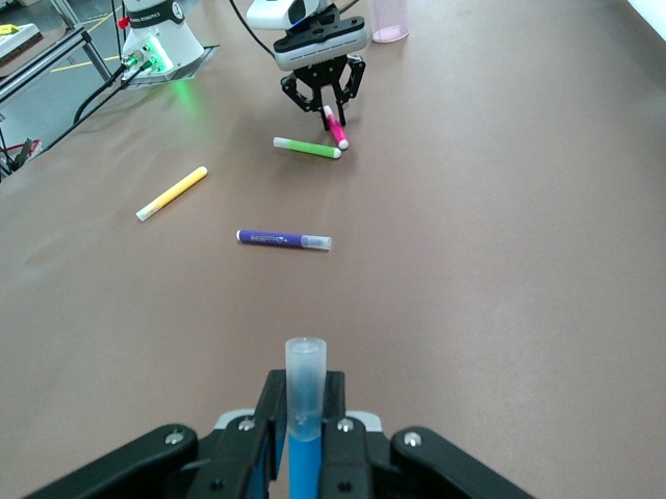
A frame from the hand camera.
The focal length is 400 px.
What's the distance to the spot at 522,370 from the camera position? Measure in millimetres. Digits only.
340

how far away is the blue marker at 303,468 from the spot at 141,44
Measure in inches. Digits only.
44.8

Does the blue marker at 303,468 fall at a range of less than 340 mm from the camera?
Yes.

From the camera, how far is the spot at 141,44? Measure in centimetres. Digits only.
99.6

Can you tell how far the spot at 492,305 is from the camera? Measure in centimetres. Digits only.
38.8

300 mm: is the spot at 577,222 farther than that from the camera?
Yes.

